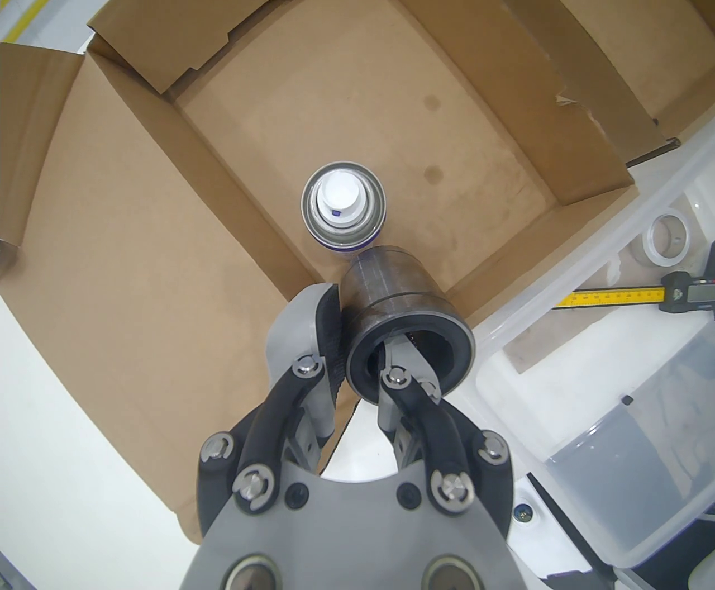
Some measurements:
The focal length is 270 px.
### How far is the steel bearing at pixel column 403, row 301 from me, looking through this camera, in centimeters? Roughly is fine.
~11 centimeters

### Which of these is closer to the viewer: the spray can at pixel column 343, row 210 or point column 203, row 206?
The spray can at pixel column 343, row 210

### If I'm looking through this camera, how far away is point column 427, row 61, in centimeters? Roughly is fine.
~21 centimeters

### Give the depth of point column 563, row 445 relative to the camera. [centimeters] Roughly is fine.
~24 centimeters

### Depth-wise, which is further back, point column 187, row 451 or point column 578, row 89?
Point column 187, row 451

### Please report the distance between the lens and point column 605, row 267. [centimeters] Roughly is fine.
~22 centimeters

